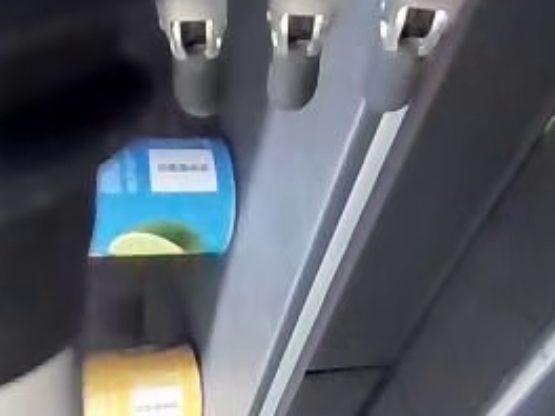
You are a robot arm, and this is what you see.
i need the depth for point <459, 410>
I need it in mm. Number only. 716
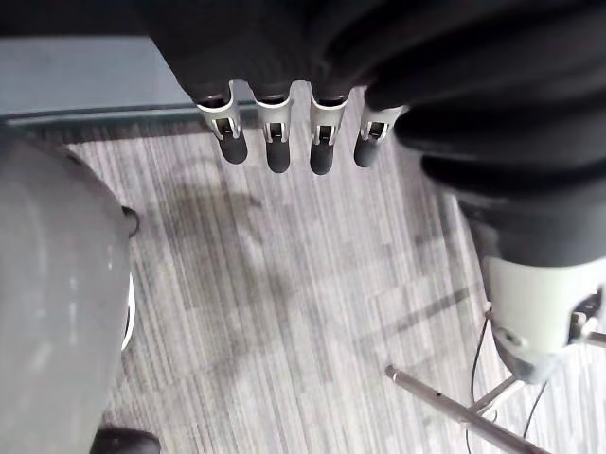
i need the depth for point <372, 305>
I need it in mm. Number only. 729
